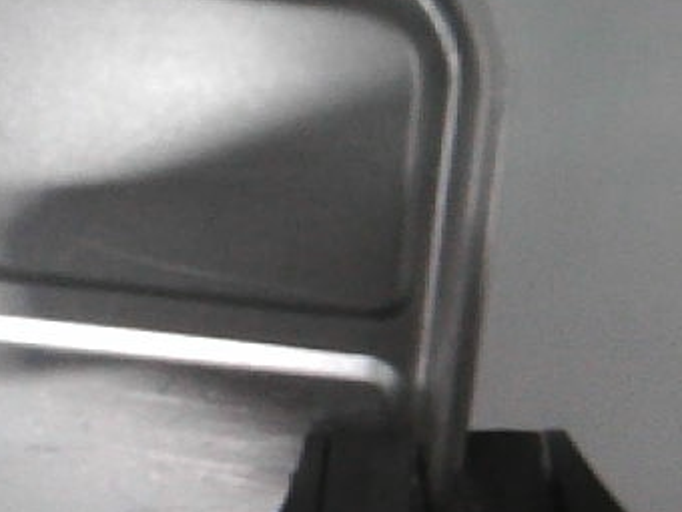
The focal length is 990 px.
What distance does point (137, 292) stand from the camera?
0.423ft

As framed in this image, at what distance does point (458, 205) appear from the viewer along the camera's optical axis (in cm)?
11.7

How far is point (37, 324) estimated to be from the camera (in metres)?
0.133

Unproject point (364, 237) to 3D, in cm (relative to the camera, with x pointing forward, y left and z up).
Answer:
(12.3, -0.3, 0.2)

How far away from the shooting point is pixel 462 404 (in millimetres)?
115

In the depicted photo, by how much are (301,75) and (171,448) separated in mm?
53

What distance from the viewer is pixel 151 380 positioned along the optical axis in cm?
13.3

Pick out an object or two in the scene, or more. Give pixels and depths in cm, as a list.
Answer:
- tray (87, 145): 12.7 cm

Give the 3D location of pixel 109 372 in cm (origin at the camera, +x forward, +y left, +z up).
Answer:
(13.3, 3.0, -1.5)

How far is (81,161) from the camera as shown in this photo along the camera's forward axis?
12.8cm

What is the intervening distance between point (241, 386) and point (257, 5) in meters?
0.048

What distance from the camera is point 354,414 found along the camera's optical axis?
0.123m

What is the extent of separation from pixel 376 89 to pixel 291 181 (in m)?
0.016

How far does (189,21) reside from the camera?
12.1cm

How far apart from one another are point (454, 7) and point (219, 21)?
2.9 centimetres
